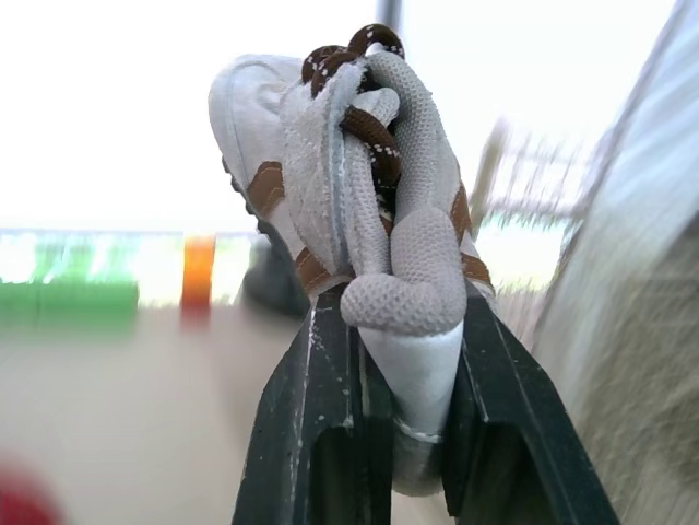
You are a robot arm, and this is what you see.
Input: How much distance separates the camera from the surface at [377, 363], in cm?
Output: ~6.1 cm
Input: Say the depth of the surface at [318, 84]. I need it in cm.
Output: ~8.0 cm
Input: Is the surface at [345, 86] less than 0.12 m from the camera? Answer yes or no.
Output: yes
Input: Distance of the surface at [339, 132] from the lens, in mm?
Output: ~72 mm
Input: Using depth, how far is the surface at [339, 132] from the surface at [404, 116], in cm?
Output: ~1.3 cm
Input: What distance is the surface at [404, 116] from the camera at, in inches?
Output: ~3.0 in
